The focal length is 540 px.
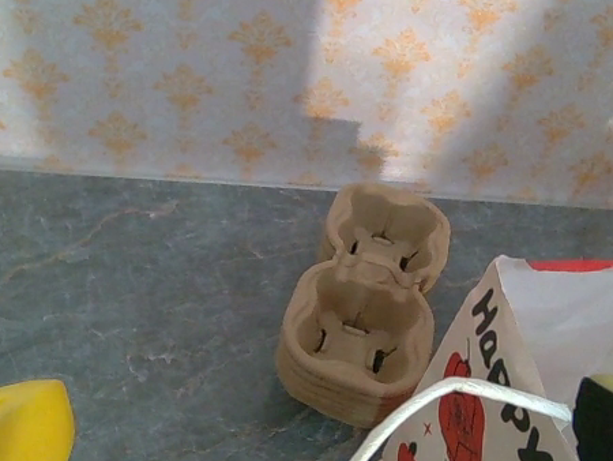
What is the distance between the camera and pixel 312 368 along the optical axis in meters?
0.36

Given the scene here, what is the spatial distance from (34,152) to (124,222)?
0.14m

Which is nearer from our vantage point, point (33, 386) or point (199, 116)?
point (33, 386)

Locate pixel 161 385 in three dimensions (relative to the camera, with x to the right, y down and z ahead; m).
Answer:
(-0.114, 0.121, 0.427)

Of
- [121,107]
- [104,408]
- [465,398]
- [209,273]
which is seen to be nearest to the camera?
[465,398]

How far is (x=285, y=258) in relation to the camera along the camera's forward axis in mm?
538

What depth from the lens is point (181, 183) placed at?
0.59 m

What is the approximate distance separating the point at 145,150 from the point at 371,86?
0.26m

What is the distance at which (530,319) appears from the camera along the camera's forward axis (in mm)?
240

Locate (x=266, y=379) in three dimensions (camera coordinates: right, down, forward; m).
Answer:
(-0.033, 0.122, 0.443)

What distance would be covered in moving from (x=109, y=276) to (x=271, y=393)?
0.600 feet

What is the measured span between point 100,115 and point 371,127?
0.29 metres

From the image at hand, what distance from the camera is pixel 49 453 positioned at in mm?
91

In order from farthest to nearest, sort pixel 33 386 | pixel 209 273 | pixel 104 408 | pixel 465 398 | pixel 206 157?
1. pixel 206 157
2. pixel 209 273
3. pixel 104 408
4. pixel 465 398
5. pixel 33 386

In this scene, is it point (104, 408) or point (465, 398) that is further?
point (104, 408)

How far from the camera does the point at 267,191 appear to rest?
0.60 m

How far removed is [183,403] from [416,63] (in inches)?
15.34

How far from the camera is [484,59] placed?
54.6cm

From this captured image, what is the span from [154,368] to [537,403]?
0.34 meters

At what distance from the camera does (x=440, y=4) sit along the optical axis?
1.644ft

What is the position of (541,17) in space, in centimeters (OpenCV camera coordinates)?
(23.4, -21.2, 51.9)

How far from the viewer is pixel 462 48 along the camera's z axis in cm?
53.7

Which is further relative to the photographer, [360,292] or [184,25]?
[184,25]
